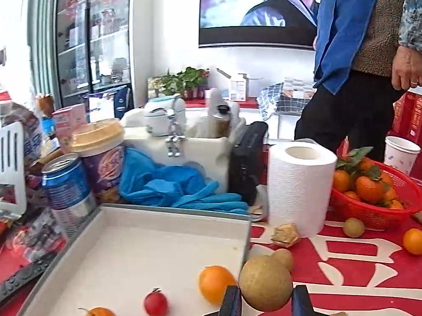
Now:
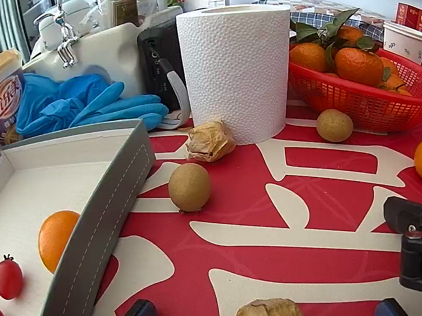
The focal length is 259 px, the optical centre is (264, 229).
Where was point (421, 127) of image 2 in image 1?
[407, 222]
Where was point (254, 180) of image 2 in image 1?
[311, 259]
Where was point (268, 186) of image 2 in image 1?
[319, 263]
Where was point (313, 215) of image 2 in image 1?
[345, 279]
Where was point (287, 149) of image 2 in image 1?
[327, 242]
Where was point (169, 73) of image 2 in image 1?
[258, 186]
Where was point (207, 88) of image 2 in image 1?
[287, 203]
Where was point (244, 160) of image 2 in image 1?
[304, 247]
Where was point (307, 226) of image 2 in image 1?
[343, 284]
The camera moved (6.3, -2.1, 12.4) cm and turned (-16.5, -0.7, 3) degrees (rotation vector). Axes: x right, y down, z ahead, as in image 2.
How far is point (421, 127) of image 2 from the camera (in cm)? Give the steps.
Same point in image 1: (407, 222)
Lens distortion: too large to triangulate
Depth by eye ≈ 21.3 cm
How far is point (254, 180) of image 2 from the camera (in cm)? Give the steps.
Same point in image 1: (311, 259)
Lens distortion: small
Corrected for the turn = (311, 259) rotated by (16.5, 0.7, -3) degrees = (314, 181)
Shift in x = 314 - 254 = 60 px
Pixels from centre = 314 - 264 = 50 px
Depth = (focal length * move right - pixels from centre * move ahead) / shift = (259 * 6.3 - 50 * 12.4) / 60 = (1631.7 - 620) / 60 = 1011.7 / 60 = 16.9 cm
